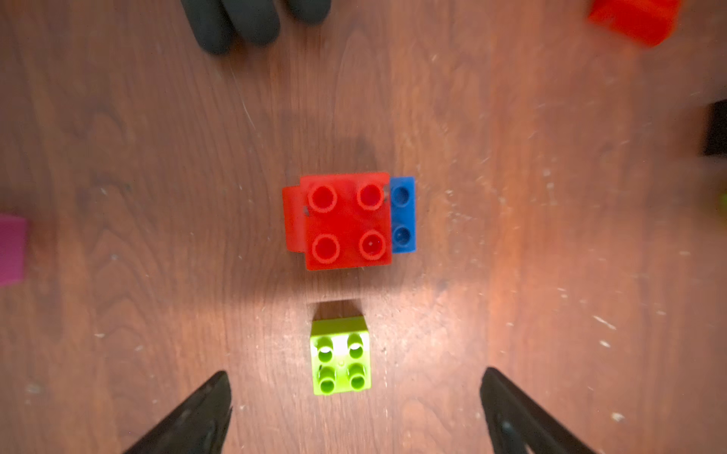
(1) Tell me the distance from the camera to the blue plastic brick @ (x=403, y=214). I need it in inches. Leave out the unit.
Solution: 4.3
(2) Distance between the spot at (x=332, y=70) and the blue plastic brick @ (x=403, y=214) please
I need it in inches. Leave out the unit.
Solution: 3.6
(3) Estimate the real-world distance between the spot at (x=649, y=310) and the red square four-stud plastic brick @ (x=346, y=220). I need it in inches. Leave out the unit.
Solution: 9.4
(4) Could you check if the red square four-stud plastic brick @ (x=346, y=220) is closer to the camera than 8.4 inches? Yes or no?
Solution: yes
